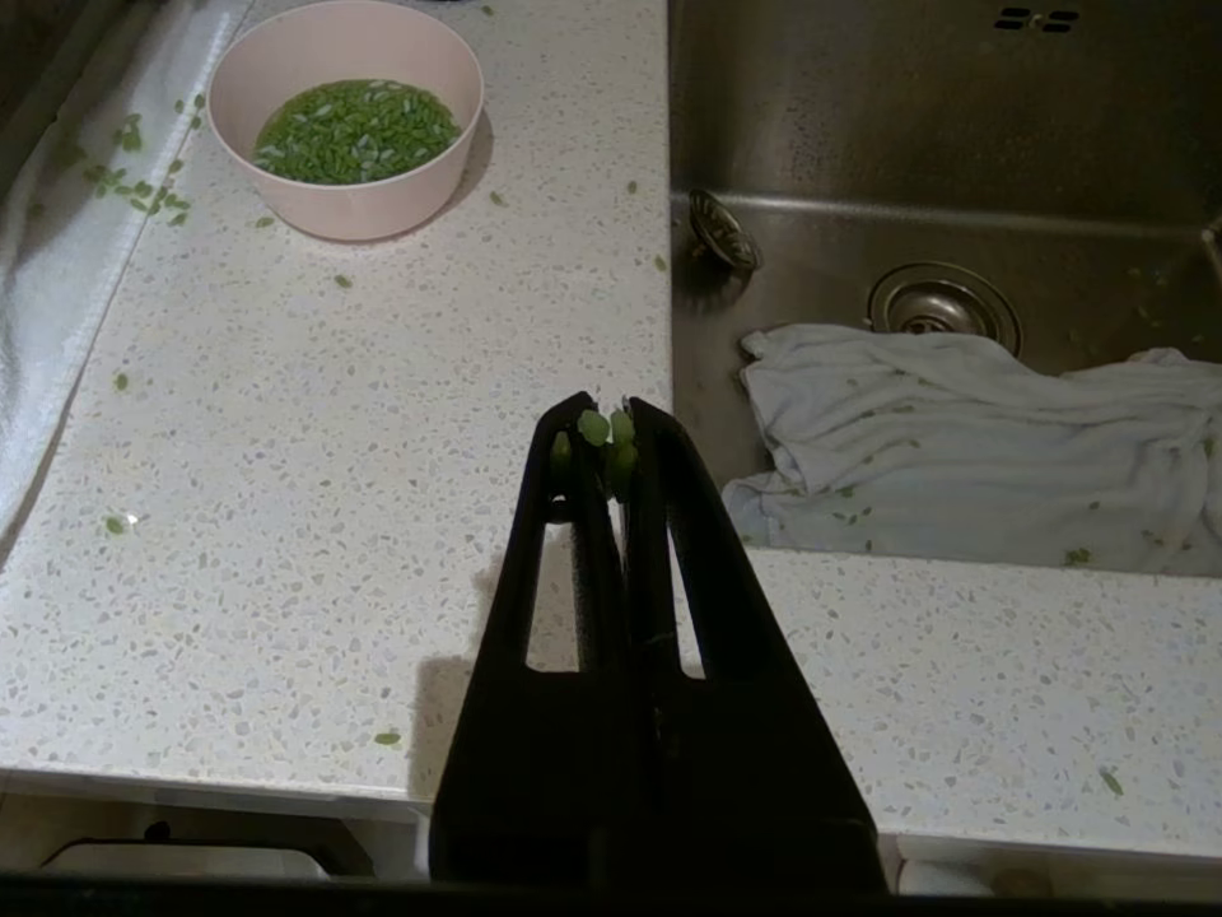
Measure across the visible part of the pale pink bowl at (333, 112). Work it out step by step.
Physical size: about 12.3 cm
Endpoints: (213, 75), (467, 154)
Size in the image = sqrt((467 - 213)^2 + (154 - 75)^2) = 266 px
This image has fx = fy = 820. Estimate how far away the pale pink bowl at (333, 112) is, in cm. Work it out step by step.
Distance from the camera = focal length * physical size / size in the image = 820 * 12.3 / 266 = 37.9 cm
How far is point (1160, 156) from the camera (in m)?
0.617
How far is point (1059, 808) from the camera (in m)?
0.277
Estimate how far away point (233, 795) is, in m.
0.294
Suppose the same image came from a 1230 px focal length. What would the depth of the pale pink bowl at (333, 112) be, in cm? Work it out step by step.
Distance from the camera = focal length * physical size / size in the image = 1230 * 12.3 / 266 = 56.9 cm
